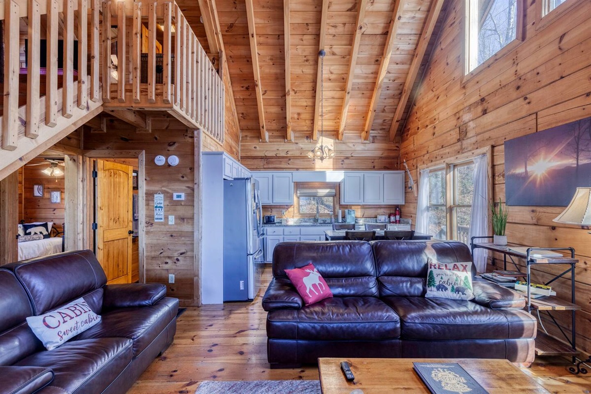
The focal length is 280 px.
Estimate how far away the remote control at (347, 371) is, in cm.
156.0
